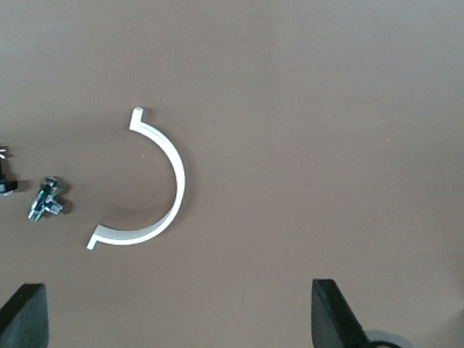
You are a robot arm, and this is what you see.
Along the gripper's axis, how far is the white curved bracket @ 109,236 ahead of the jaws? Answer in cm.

Looks like 39.9 centimeters.

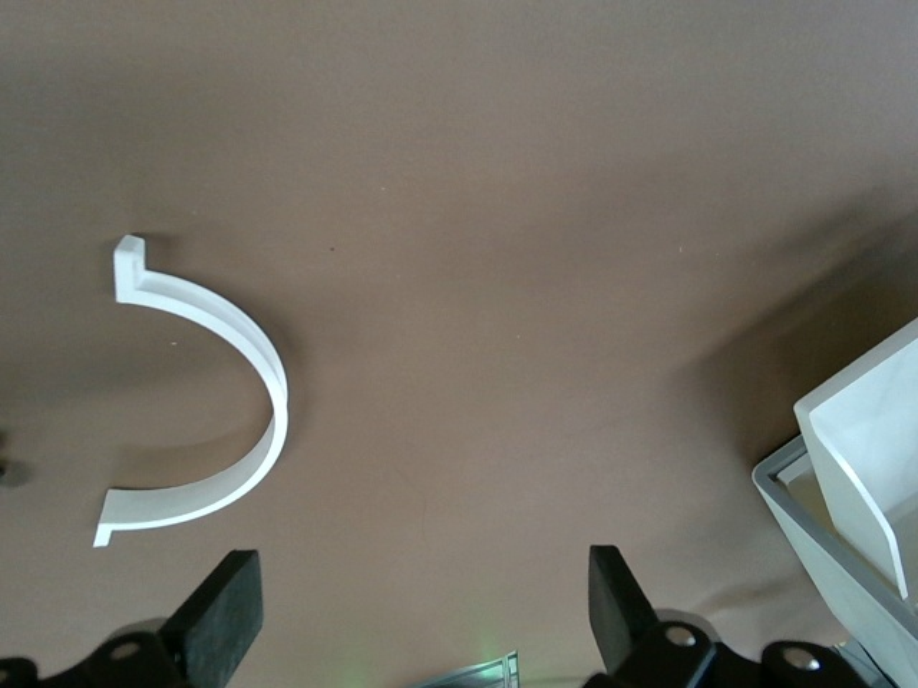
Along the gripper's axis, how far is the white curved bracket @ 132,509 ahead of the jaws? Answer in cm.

Looks like 16.0 centimeters.

